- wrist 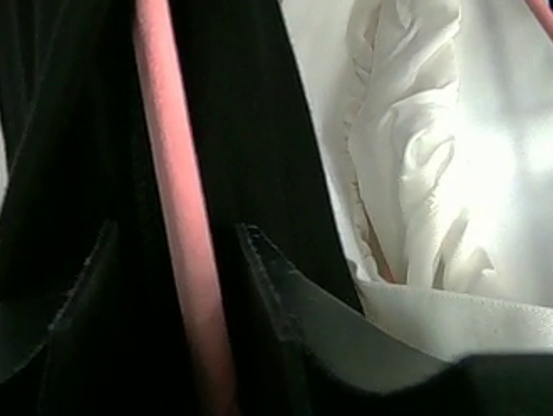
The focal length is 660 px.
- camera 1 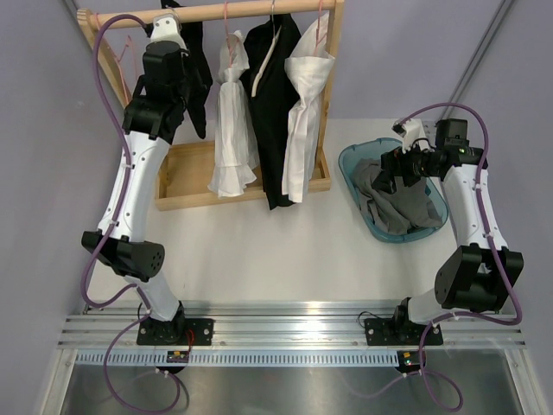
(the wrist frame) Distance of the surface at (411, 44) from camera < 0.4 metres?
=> Yep.
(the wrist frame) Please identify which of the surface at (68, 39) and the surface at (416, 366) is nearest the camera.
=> surface at (416, 366)
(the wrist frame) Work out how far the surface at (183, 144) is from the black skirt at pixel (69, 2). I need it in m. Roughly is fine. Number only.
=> 0.03
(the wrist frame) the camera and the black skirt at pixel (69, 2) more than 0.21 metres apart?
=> Nope.
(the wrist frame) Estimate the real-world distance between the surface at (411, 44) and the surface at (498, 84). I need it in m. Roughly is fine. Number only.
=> 0.04
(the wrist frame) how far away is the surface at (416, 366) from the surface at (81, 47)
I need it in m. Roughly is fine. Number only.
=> 0.08
